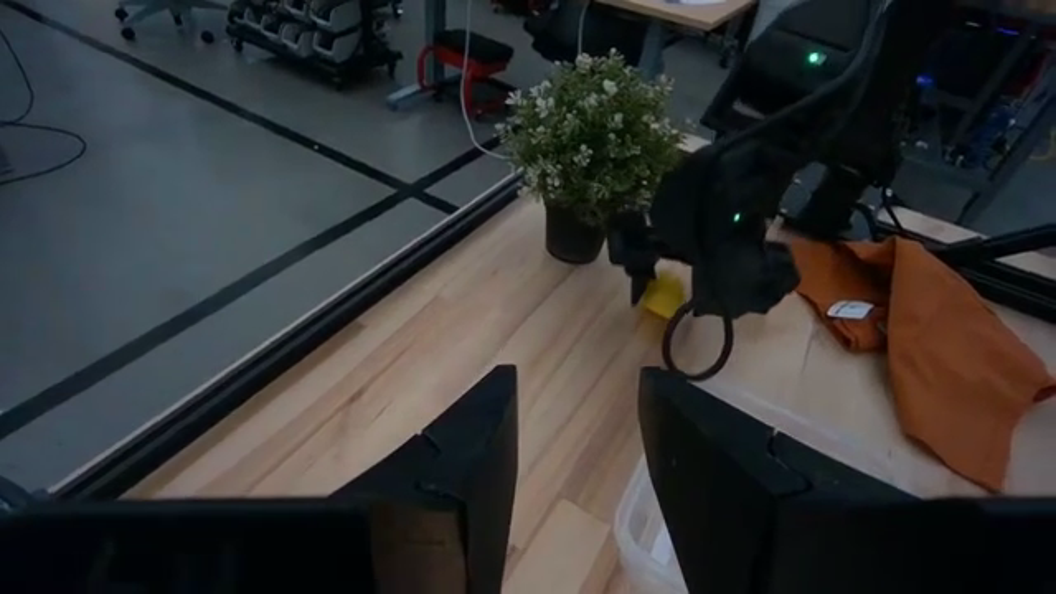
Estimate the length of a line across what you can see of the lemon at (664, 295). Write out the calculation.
True size ≈ 5.2 cm
Endpoints: (653, 315), (677, 274)
Apparent size = √((677 − 653)² + (315 − 274)²) = 48 px
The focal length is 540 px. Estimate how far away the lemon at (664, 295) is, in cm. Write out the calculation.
Depth = focal length × true size / apparent size = 540 × 5.2 / 48 = 58.5 cm
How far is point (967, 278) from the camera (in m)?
0.668
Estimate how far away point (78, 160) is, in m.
2.235
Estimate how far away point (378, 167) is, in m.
2.466
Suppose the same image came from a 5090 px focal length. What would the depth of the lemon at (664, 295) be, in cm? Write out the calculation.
Depth = focal length × true size / apparent size = 5090 × 5.2 / 48 = 551.4 cm
